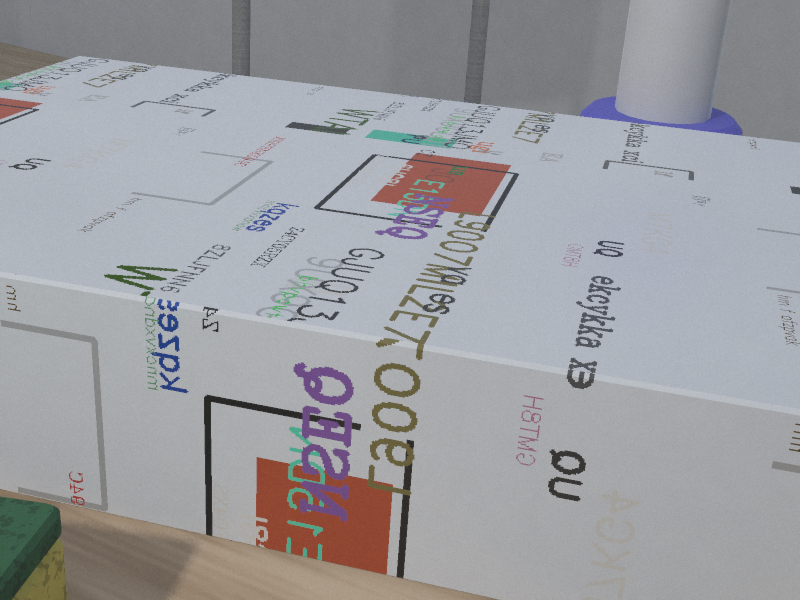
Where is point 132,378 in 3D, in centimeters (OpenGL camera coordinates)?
(-5.3, -1.5, -20.5)

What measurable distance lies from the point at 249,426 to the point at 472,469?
0.044 metres

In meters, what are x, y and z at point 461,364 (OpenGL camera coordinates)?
(0.011, -0.011, -0.185)

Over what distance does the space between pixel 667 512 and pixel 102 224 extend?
135 mm

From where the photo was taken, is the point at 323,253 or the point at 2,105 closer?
the point at 323,253

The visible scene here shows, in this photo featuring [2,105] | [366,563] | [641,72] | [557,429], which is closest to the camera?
[557,429]

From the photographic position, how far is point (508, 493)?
19.3 cm

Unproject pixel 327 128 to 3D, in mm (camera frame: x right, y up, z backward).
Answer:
(-22, 53, -319)

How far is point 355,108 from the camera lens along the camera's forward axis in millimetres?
345

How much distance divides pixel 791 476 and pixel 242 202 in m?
0.139

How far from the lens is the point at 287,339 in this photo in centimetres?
19.3

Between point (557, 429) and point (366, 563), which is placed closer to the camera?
point (557, 429)

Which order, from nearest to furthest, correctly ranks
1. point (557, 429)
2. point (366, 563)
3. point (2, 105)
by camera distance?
point (557, 429) → point (366, 563) → point (2, 105)

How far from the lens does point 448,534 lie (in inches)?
7.87

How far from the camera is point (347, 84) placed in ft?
10.996

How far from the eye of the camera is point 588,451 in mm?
185

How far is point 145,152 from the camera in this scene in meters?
0.284

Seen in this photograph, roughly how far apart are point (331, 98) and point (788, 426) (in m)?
0.222

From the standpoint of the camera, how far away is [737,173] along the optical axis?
0.990 feet

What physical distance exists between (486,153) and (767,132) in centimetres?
255.6

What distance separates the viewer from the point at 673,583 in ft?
0.627

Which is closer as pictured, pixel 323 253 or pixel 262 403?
pixel 262 403

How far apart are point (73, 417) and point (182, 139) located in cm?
11.1
